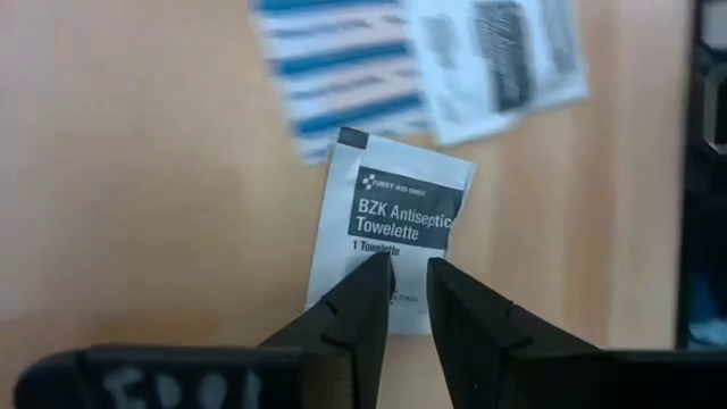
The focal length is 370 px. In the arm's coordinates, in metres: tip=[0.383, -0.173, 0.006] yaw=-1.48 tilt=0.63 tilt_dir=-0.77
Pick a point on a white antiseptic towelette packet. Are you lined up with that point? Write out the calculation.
White antiseptic towelette packet: at (398, 210)
Spot straight below the gripper: (400, 271)
Error right in the picture ≈ -0.005 m
Error up in the picture ≈ 0.018 m
Picture right, in the arm's axes = (cos(yaw), sin(yaw)) = (cos(-1.48), sin(-1.48)) = (0.091, -0.996)
Picture up, in the arm's axes = (-sin(yaw), cos(yaw)) = (0.996, 0.091)
Move = error right × picture right + error up × picture up = -0.005 × (0.091, -0.996) + 0.018 × (0.996, 0.091) = (0.017, 0.007) m
Target = tip + move = (0.383, -0.173) + (0.017, 0.007) = (0.400, -0.166) m
Distance to move = √(0.017² + 0.007²) = 0.018 m
Lined up (within 0.02 m)? 0.018 < 0.02, so yes
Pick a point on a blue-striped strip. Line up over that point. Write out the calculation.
Blue-striped strip: at (341, 68)
Spot straight below the gripper: (400, 271)
Error right in the picture ≈ -0.023 m
Error up in the picture ≈ 0.053 m
Picture right, in the arm's axes = (cos(yaw), sin(yaw)) = (cos(-1.48), sin(-1.48)) = (0.091, -0.996)
Picture up, in the arm's axes = (-sin(yaw), cos(yaw)) = (0.996, 0.091)
Move = error right × picture right + error up × picture up = -0.023 × (0.091, -0.996) + 0.053 × (0.996, 0.091) = (0.051, 0.028) m
Target = tip + move = (0.383, -0.173) + (0.051, 0.028) = (0.434, -0.145) m
Distance to move = √(0.051² + 0.028²) = 0.058 m
Lined up to begin with (within 0.02 m)? 0.058 ≥ 0.02, so no
